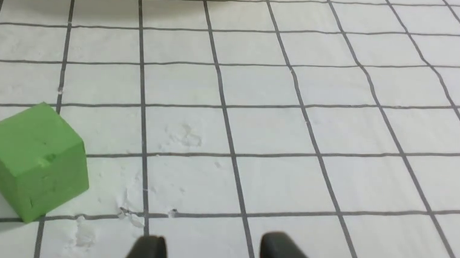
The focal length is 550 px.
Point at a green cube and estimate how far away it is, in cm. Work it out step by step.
Location: (34, 159)
Edge pixels: (14, 115), (59, 205)
Span in the image = sqrt((59 - 14)^2 + (205 - 115)^2) = 101 px
True span: about 4.6 cm
Depth = focal length * true span / span in the image = 550 * 4.6 / 101 = 25.0 cm
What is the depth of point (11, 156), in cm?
23.4
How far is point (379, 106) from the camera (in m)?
0.328
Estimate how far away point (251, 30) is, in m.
0.379
